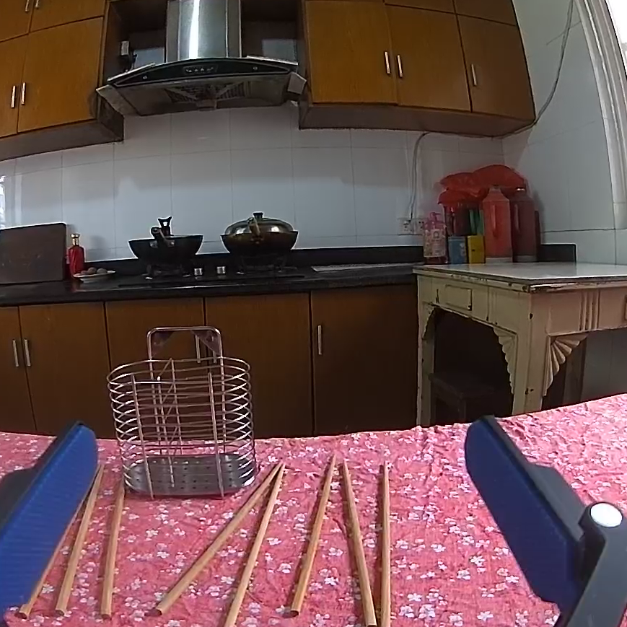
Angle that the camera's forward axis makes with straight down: 82°
